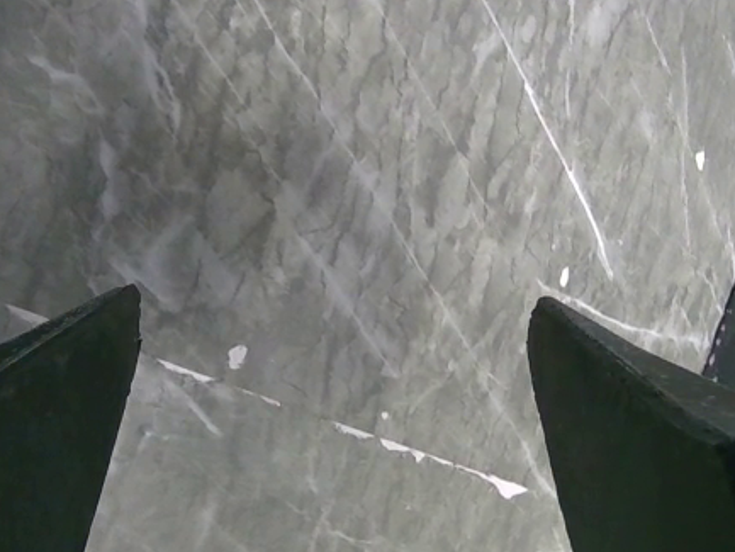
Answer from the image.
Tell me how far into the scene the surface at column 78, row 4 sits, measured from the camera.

From the lens, the surface at column 78, row 4 is about 148 mm away.

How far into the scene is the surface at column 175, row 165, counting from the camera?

The distance between the lens and the surface at column 175, row 165 is 169 mm.

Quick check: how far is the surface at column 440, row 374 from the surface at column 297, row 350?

Going straight from the surface at column 440, row 374 to the surface at column 297, row 350 covers 61 mm.

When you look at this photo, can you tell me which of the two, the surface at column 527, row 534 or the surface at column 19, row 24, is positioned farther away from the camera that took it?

Of the surface at column 527, row 534 and the surface at column 19, row 24, the one with the larger depth is the surface at column 527, row 534.

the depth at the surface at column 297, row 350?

The camera sees the surface at column 297, row 350 at a depth of 202 mm.

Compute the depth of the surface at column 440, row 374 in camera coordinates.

From the lens, the surface at column 440, row 374 is about 239 mm away.

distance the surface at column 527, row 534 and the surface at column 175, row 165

Between the surface at column 527, row 534 and the surface at column 175, row 165, the distance is 215 mm.

